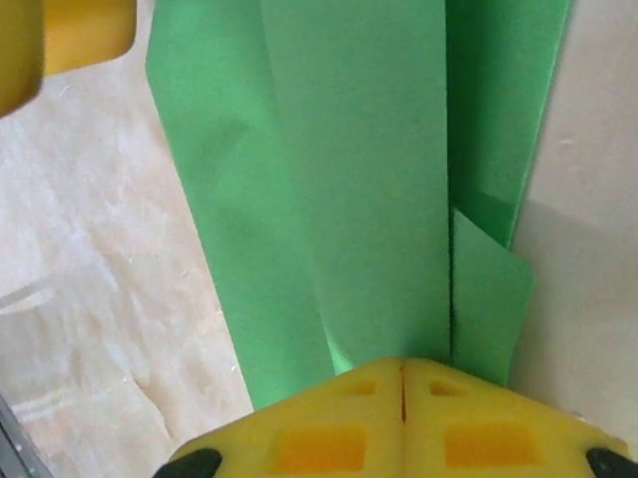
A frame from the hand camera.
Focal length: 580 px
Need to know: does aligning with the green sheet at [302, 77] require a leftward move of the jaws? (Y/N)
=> Y
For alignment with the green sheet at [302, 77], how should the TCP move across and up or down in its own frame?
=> left: 0.016 m; up: 0.046 m
